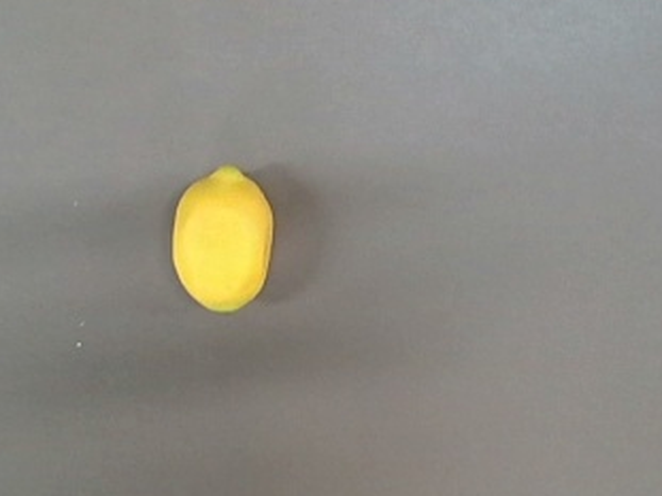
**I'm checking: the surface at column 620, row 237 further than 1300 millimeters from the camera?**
No

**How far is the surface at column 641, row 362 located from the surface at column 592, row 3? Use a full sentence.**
A string stretched from the surface at column 641, row 362 to the surface at column 592, row 3 would measure 238 millimeters.

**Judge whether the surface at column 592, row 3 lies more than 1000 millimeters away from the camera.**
No

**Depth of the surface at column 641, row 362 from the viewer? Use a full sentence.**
The image puts the surface at column 641, row 362 at a depth of 545 millimeters.

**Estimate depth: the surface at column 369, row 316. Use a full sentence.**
The depth of the surface at column 369, row 316 is 556 millimeters.

